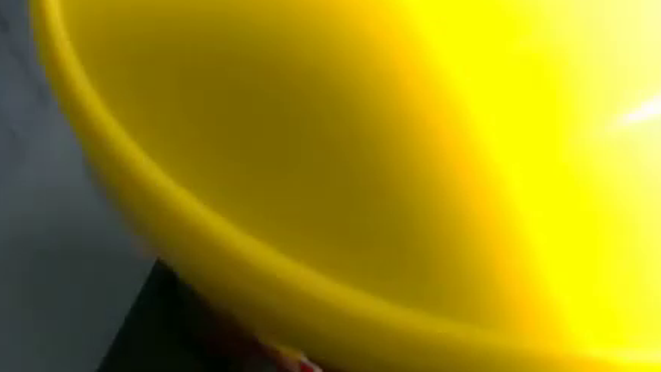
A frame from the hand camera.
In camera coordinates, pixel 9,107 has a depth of 24cm.
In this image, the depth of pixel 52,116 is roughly 26cm.
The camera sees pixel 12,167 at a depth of 24cm.
